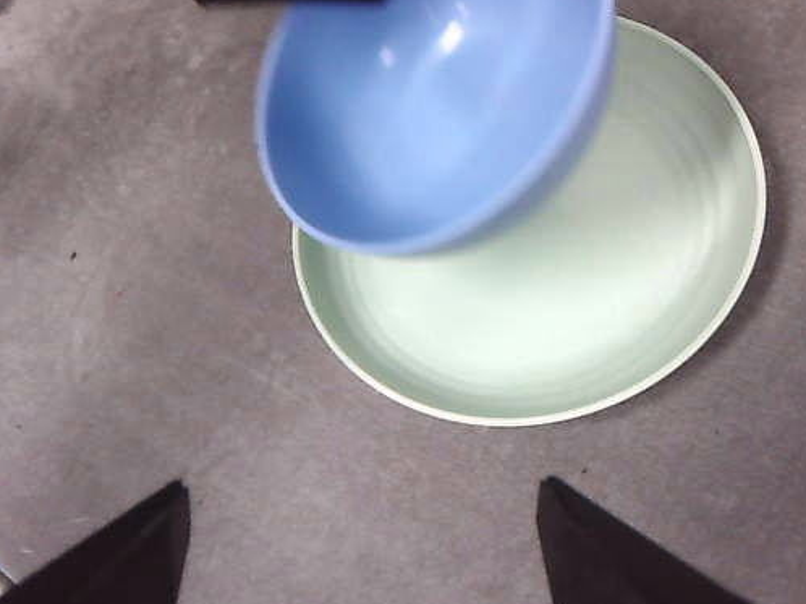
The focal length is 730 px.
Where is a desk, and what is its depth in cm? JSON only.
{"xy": [39, 267], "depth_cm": 41.8}
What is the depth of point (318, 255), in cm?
34.9
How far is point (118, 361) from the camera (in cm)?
38.1
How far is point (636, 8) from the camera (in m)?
0.361
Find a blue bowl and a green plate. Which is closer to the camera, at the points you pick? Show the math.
Blue bowl: pixel (437, 88), depth ≈ 28.3 cm
Green plate: pixel (559, 297), depth ≈ 32.1 cm
Compare the depths: 28.3 < 32.1
Closer to the camera: blue bowl
